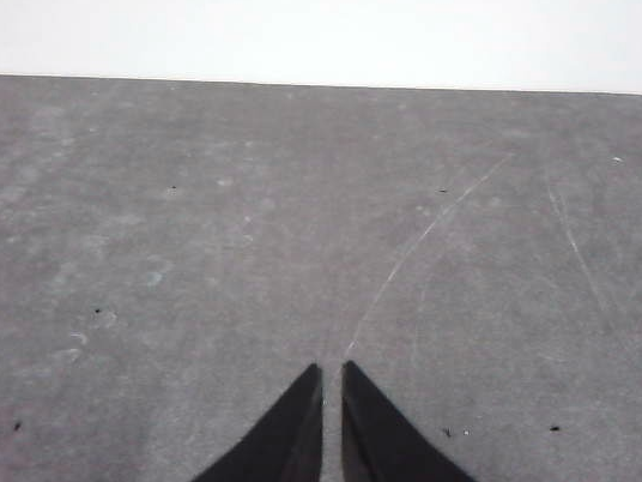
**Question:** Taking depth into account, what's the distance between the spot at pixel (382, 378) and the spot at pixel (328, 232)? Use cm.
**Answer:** 14.4

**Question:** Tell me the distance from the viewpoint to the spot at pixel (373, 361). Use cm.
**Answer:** 28.8

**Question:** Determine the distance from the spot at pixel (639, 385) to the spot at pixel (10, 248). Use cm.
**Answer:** 38.6

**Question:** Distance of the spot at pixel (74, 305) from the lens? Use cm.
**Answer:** 31.6

